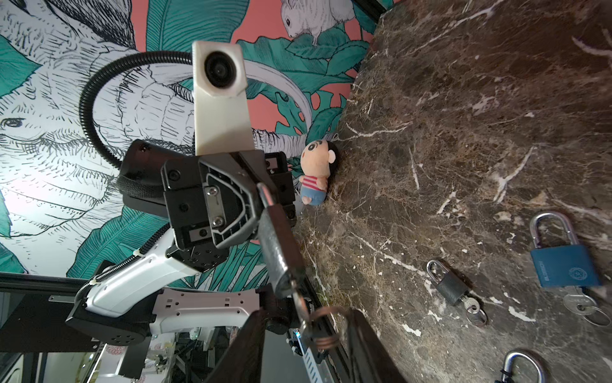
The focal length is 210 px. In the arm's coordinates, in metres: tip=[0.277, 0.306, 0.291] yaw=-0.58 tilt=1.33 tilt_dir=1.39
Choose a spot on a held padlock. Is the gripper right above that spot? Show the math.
Held padlock: at (280, 252)
Going straight down, the gripper lands at: (534, 346)
Gap right in the picture ≈ 0.018 m (measured parallel to the ground, though from here the point appears left of the landing spot)
Gap up in the picture ≈ 0.018 m
Picture right, in the arm's axes = (cos(yaw), sin(yaw)) = (cos(-0.58), sin(-0.58)) = (0.836, -0.548)
Picture up, in the arm's axes = (-sin(yaw), cos(yaw)) = (0.548, 0.836)
Move = gap right × picture right + gap up × picture up = 0.018 × (0.836, -0.548) + 0.018 × (0.548, 0.836) = (0.025, 0.005) m
Target = tip + move = (0.277, 0.306) + (0.025, 0.005) = (0.302, 0.311) m
Length of the move = √(0.025² + 0.005²) = 0.025 m
Lined up (within 0.02 m)? 0.025 ≥ 0.02, so no
